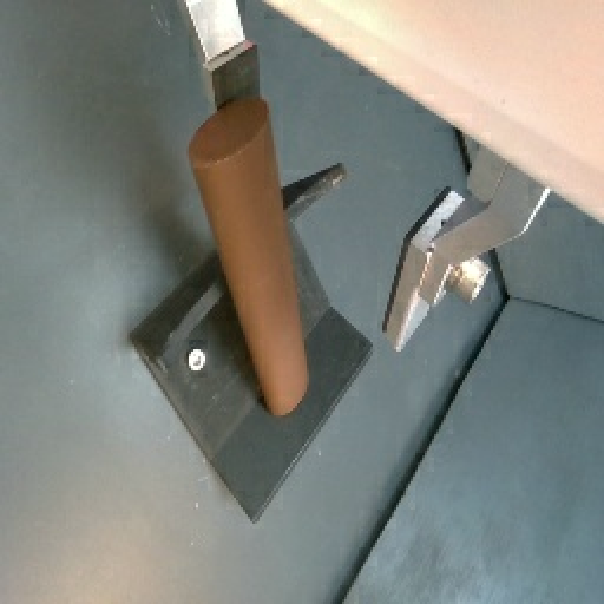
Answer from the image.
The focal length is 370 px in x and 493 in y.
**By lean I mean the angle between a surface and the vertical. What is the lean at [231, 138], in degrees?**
33°.

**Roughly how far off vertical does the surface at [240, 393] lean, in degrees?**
89°.

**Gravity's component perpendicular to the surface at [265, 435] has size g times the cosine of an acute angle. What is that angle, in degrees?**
52°.

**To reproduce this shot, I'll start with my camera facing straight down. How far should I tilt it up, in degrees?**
34°.

